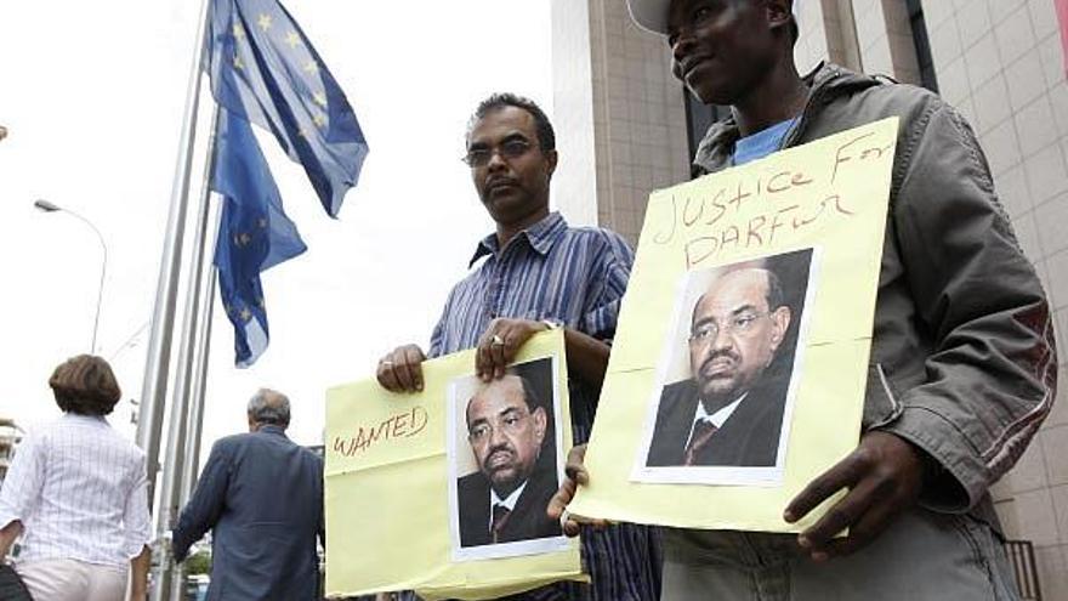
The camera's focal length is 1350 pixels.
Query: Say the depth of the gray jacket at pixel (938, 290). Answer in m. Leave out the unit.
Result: 1.793
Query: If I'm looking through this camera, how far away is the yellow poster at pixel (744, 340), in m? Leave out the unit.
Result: 1.728
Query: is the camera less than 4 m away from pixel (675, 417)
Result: Yes.
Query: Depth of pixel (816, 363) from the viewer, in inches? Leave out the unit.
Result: 64.8
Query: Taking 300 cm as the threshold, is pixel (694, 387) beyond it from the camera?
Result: No.
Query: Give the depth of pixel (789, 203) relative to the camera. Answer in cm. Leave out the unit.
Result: 180.4
